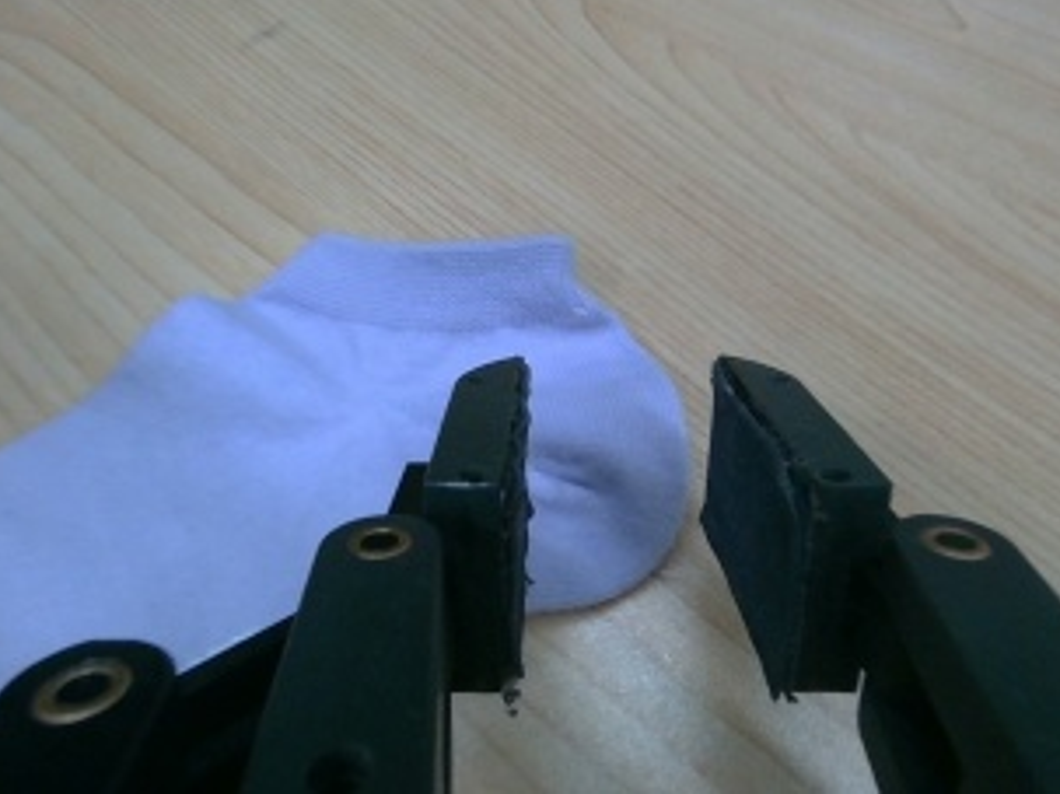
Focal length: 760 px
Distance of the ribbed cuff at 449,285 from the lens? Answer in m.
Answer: 0.153 m.
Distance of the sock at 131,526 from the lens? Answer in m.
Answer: 0.130 m.
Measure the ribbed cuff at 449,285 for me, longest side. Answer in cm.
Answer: 6.6 cm.
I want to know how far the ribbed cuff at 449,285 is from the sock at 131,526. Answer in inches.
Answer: 2.8 in.
